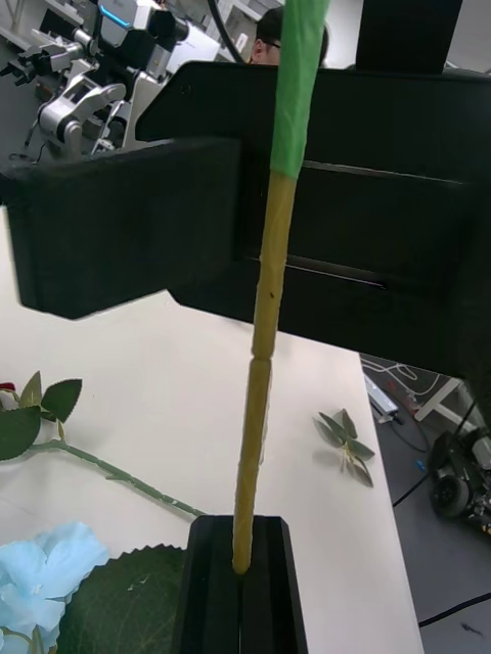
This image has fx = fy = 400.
Input: Give me the depth of the surface at (26, 144).
A. 281.5 centimetres
B. 71.4 centimetres
C. 141.8 centimetres
Output: A
Input: Give me the depth of the surface at (405, 449).
A. 114.8 centimetres
B. 236.8 centimetres
Output: B
Input: Give me the depth of the surface at (97, 80).
A. 58.9 centimetres
B. 31.6 centimetres
C. 204.3 centimetres
D. 109.7 centimetres
Output: C
